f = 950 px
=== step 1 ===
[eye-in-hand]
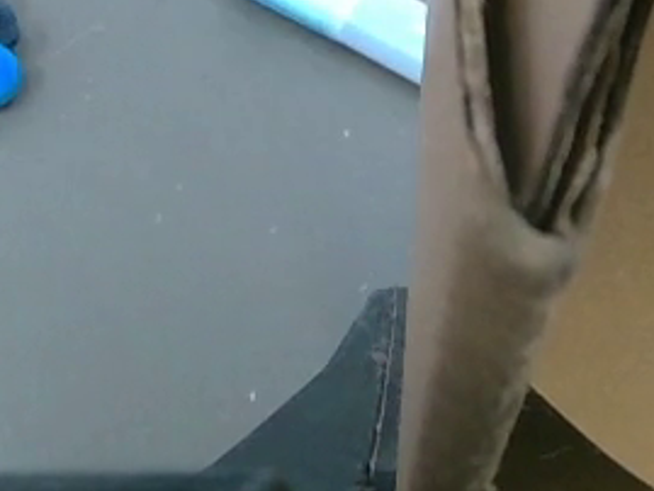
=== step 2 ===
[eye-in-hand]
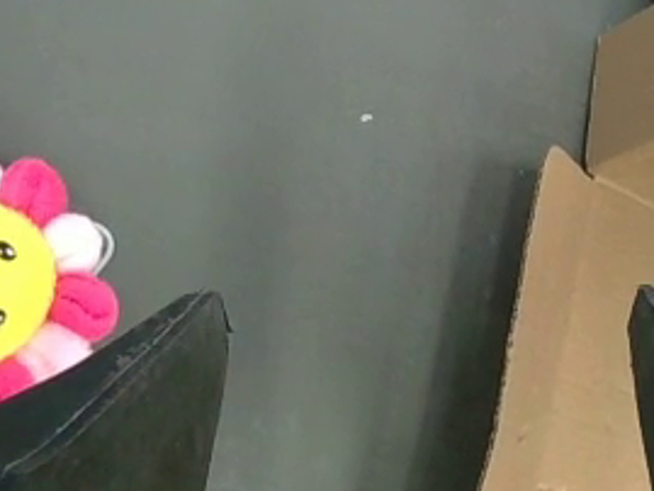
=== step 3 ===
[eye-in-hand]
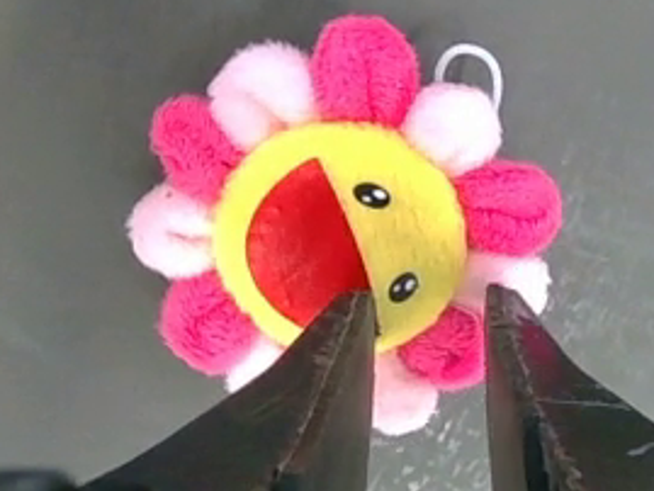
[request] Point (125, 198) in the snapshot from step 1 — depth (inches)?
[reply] 10.0
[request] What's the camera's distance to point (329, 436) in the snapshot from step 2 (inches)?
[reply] 11.1
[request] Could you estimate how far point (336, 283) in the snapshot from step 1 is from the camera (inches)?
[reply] 9.5
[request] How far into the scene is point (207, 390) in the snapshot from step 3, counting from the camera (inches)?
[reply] 6.7
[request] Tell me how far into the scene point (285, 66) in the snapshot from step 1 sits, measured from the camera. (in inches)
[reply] 10.9
